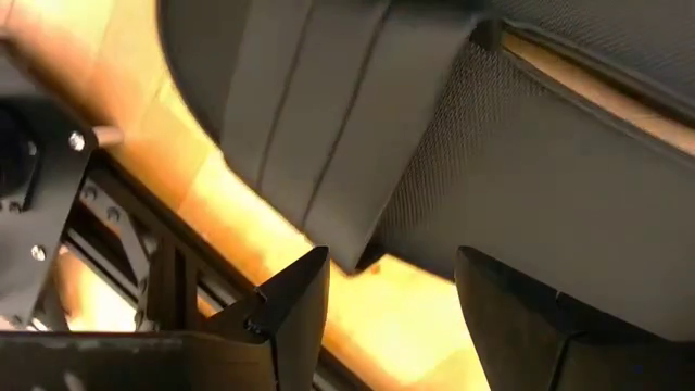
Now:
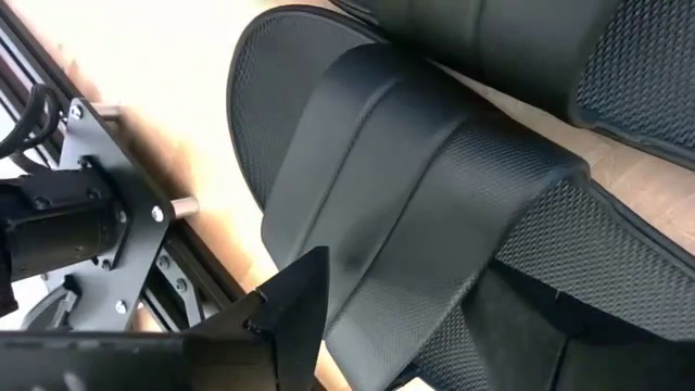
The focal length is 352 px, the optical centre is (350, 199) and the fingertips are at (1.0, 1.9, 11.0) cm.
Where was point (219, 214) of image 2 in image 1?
[148, 141]
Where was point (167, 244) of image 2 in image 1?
[92, 175]
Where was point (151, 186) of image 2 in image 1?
[66, 110]
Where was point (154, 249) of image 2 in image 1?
[76, 183]
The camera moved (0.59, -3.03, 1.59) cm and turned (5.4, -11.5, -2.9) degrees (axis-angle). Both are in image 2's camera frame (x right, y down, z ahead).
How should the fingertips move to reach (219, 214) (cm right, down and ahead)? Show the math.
In image 1: (148, 141)
Lens distortion: small
Without the rotation = (148, 141) rotated by (-5.4, 11.5, 2.9) degrees = (237, 171)
Parallax in y = 171 - 214 = -43 px
Pixels from centre = 171 - 199 = -28 px
Depth = (focal length * move down - pixels from centre * move ahead) / parallax = (352 * (-3.03) - (-28) * 1.59) / (-43) = (-1066.56 - (-44.52)) / (-43) = -1022.04 / (-43) = 23.8 cm
Right of the camera = (x - centre x) * depth / focal length = (219 - 350) * 23.8 / 352 = -8.9 cm
Down from the camera = (y - centre y) * depth / focal length = (214 - 199) * 23.8 / 352 = 1.0 cm
From the fingertips = (right, down, depth) - fingertips = (-8.9, 1.0, 23.8) - (1.0, 1.9, 11.0) = (-9.9, -0.9, 12.8) cm
Between the fingers? no
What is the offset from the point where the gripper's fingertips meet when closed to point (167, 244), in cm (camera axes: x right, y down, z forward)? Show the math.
In image 1: (92, 175)
Lens distortion: small
Without the rotation = (92, 175) rotated by (-5.4, 11.5, 2.9) degrees = (189, 199)
Parallax in y = 199 - 244 = -45 px
Pixels from centre = 199 - 199 = 0 px
Depth = (focal length * move down - pixels from centre * move ahead) / parallax = (352 * (-3.03) - 0 * 1.59) / (-45) = (-1066.56 - 0) / (-45) = -1066.56 / (-45) = 23.7 cm
Right of the camera = (x - centre x) * depth / focal length = (167 - 350) * 23.7 / 352 = -12.3 cm
Down from the camera = (y - centre y) * depth / focal length = (244 - 199) * 23.7 / 352 = 3.0 cm
From the fingertips = (right, down, depth) - fingertips = (-12.3, 3.0, 23.7) - (1.0, 1.9, 11.0) = (-13.3, 1.1, 12.7) cm
Between the fingers? no
